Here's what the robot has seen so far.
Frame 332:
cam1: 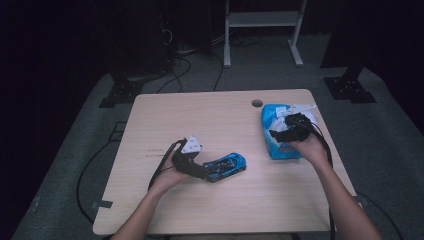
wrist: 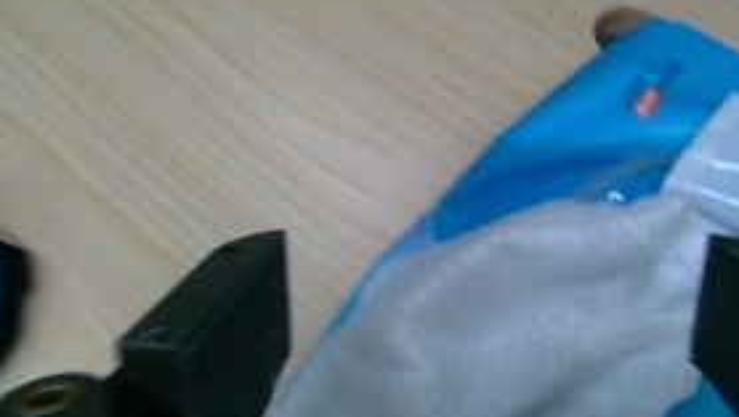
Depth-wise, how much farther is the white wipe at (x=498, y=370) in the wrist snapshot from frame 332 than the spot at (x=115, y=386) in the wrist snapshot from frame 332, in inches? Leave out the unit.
1.8
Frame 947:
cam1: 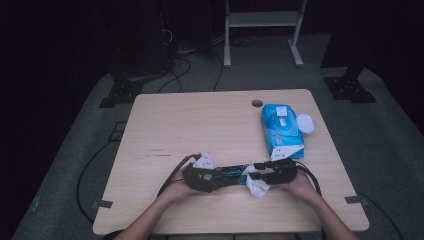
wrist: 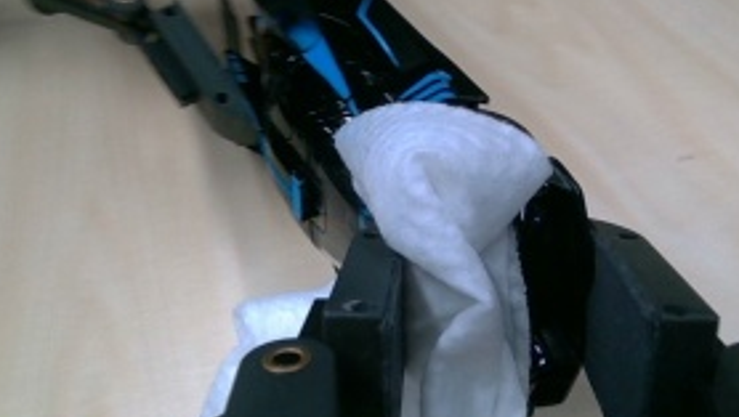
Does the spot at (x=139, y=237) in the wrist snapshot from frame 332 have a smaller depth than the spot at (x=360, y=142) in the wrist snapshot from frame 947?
no
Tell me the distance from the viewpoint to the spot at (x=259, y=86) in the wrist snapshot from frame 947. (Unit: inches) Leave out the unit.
6.6
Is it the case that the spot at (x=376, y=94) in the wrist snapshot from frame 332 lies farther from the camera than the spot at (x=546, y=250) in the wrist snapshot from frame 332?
yes
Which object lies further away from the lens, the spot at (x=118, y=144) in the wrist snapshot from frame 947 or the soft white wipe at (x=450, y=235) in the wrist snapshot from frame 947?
spot at (x=118, y=144) in the wrist snapshot from frame 947
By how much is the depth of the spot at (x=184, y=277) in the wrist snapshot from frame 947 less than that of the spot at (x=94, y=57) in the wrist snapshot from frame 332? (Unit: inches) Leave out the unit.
3.1
